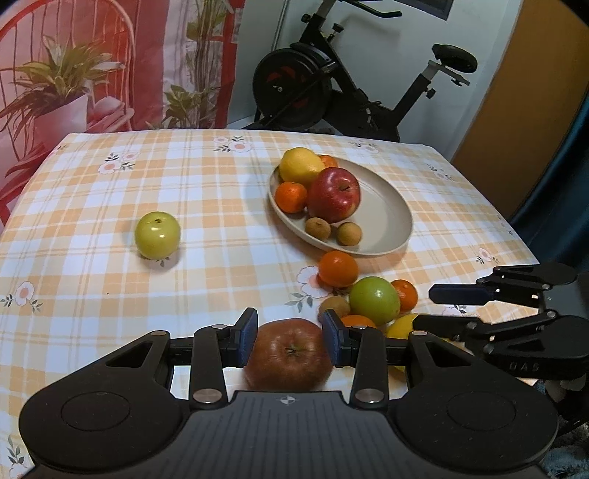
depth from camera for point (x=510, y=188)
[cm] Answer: 72cm
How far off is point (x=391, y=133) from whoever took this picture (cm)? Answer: 116cm
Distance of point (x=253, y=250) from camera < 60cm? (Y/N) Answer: Y
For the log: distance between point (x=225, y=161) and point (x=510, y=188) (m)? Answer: 0.94m
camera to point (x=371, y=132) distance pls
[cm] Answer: 121cm
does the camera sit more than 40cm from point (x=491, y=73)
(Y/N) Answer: Y
